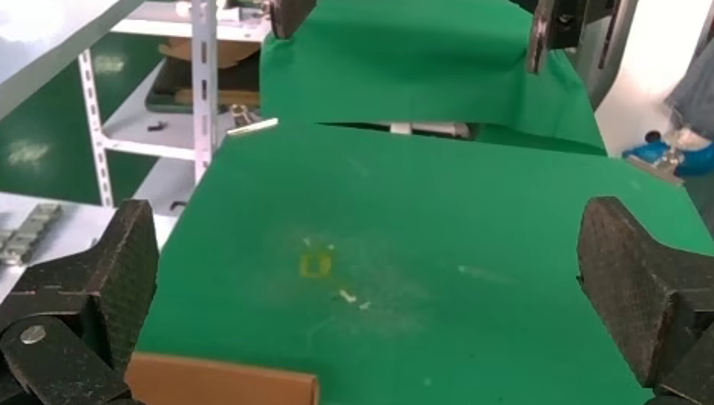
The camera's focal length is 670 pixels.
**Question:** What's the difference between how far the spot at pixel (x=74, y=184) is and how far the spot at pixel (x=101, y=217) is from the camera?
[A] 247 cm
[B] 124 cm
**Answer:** [B]

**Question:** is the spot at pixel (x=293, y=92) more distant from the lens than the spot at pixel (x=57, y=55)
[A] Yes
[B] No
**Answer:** [A]

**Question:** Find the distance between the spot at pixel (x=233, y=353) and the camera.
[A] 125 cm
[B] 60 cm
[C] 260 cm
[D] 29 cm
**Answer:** [B]

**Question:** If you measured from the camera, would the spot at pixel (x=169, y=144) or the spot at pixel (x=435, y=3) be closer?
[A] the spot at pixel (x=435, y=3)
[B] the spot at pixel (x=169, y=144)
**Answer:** [A]

